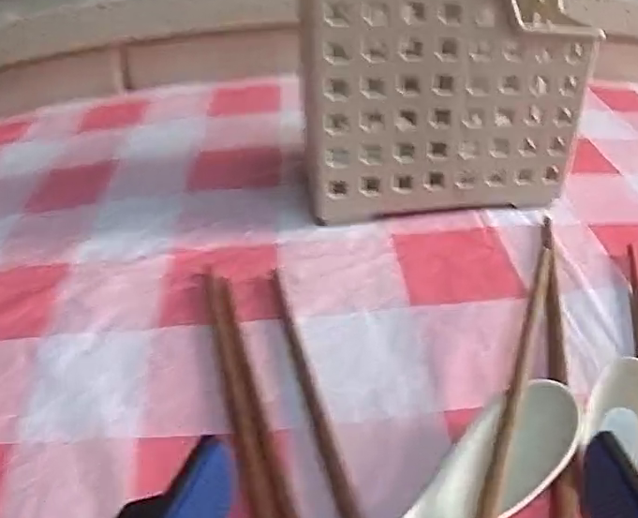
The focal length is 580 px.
### How much distance separates the camera from the point at (427, 62)?
about 257 millimetres

### Report the depth value at the point at (181, 167).
about 372 millimetres

### Give me the range from the camera to the point at (577, 210).
about 316 millimetres

### Who is nearer to the camera, the point at (141, 285) or the point at (204, 125)?
the point at (141, 285)

### is the point at (330, 89) further away than 150 millimetres from cam
Answer yes or no.
yes

### Depth to the point at (49, 221), please.
about 331 millimetres

